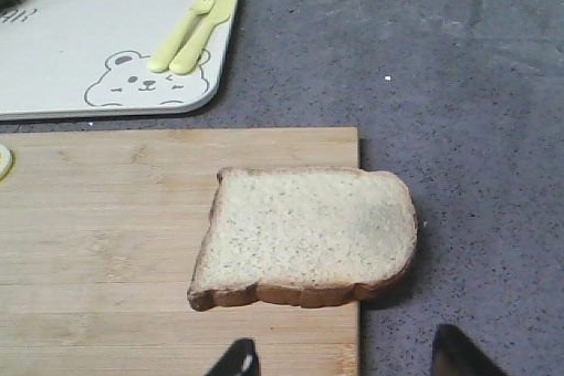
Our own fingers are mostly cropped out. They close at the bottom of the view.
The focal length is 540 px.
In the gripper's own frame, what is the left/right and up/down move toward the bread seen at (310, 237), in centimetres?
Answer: The gripper should go 2.4 centimetres left and 6.0 centimetres down.
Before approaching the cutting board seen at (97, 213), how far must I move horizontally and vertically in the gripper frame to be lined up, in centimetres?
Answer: Move 17.8 centimetres left and 6.0 centimetres down.
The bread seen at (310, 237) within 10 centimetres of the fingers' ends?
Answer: No
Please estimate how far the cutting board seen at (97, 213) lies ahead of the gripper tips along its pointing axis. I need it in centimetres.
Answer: Roughly 27.0 centimetres.
